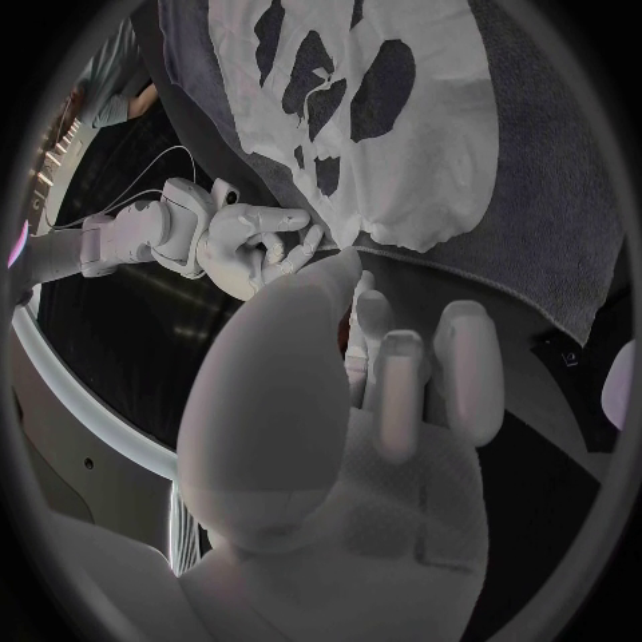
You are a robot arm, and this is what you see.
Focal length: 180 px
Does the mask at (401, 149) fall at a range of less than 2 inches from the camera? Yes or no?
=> No.
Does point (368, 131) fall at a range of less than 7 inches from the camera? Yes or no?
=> Yes.
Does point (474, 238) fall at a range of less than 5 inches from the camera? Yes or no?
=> Yes.
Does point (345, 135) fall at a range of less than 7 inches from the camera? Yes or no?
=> Yes.
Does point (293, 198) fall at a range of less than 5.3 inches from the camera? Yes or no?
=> No.
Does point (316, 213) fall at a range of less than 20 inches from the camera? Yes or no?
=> Yes.
